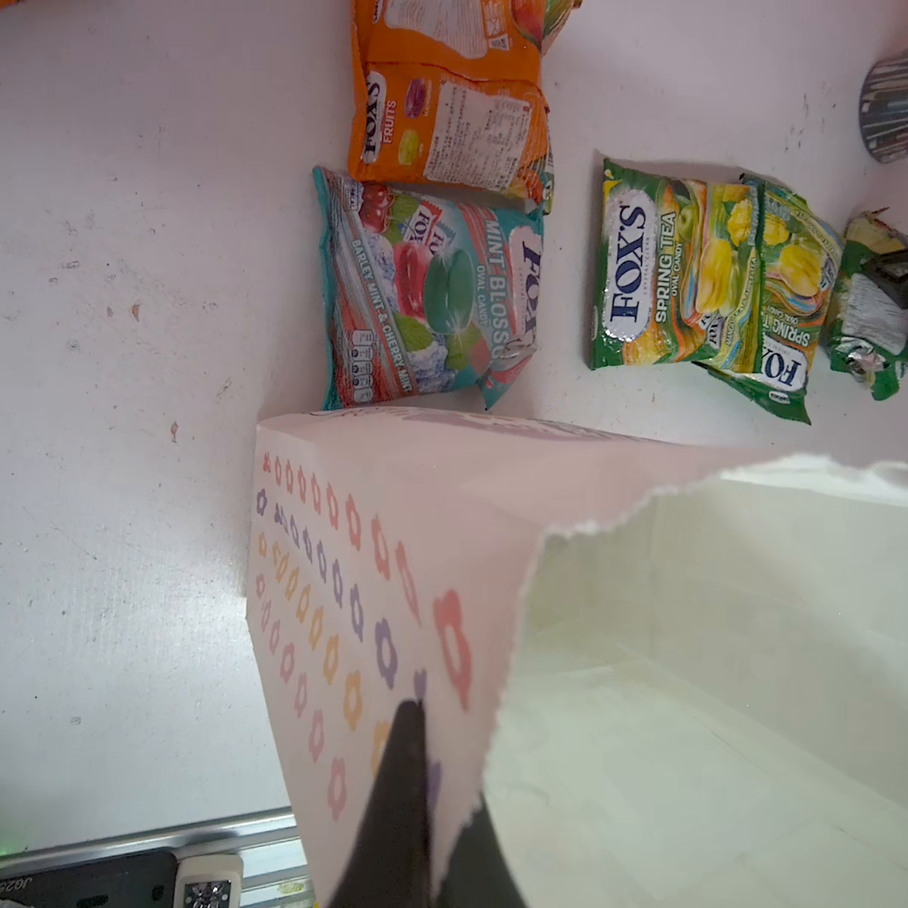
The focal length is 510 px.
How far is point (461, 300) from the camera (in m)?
0.301
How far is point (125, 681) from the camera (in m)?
0.299
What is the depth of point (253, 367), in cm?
30.2
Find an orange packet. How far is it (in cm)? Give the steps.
Location: (449, 58)
Edge pixels: (356, 93), (546, 102)
Span in the image = sqrt((546 - 356)^2 + (102 - 93)^2) = 190 px
Real span: about 11.1 cm
Distance from the camera = focal length * real span / span in the image = 510 * 11.1 / 190 = 29.8 cm
